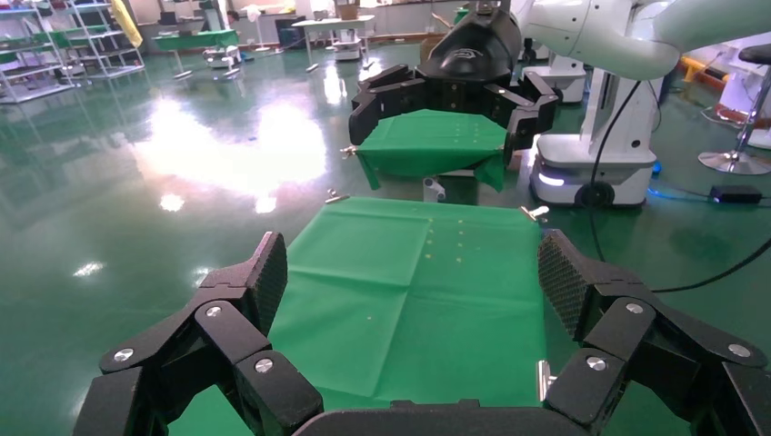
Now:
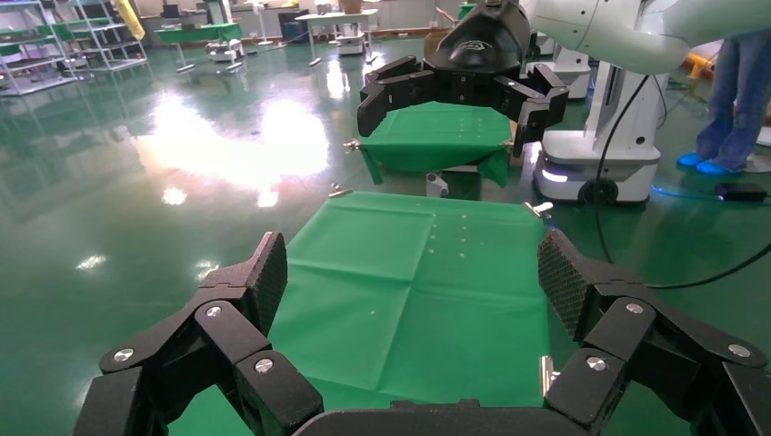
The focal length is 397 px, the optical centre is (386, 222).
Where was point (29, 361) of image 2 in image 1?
[25, 370]
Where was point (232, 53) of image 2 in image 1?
[229, 59]
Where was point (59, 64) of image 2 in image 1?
[56, 71]
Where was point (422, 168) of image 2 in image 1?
[419, 173]
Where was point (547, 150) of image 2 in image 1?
[544, 154]
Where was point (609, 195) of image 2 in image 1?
[606, 198]
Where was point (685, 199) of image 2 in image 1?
[682, 201]
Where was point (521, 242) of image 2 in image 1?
[517, 246]
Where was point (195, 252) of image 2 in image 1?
[192, 259]
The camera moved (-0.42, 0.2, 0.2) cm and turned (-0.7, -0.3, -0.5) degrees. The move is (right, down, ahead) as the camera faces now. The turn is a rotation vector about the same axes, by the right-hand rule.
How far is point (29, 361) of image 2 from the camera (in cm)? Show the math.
Match in image 1: (25, 370)
Lens distortion: small
Corrected for the turn = (25, 370) rotated by (0.7, 0.3, 0.5) degrees = (29, 361)
Parallax in x = 29 - 29 = 0 px, too small to triangulate
Depth ≈ 159.2 cm
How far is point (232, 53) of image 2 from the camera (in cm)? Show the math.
Match in image 1: (229, 59)
Lens distortion: small
Corrected for the turn = (229, 59) rotated by (0.7, 0.3, 0.5) degrees = (232, 52)
Parallax in y = 52 - 53 = -1 px, too small to triangulate
Depth ≈ 645.5 cm
